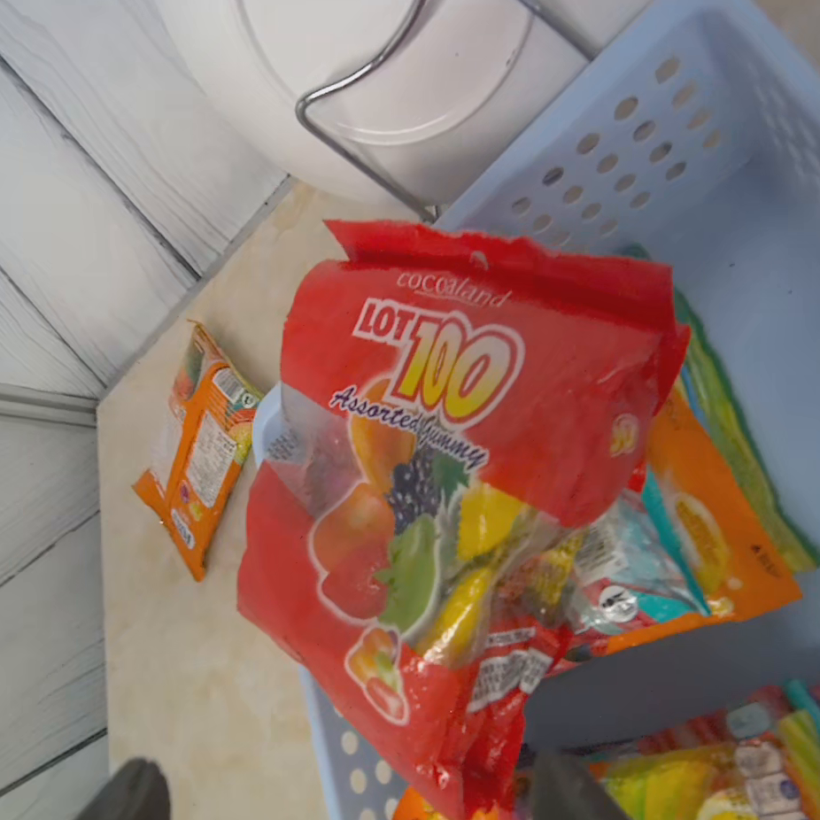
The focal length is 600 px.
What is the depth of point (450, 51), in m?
0.216
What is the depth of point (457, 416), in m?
0.169
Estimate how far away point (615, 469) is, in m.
0.151
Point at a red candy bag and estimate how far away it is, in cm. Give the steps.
Pixel: (478, 359)
Endpoints: (338, 707), (524, 239)
Size in the image = √((524 - 338)² + (707 - 239)²) = 504 px
Physical size ≈ 14.6 cm
Depth = focal length × physical size / size in the image = 600 × 14.6 / 504 = 17.4 cm
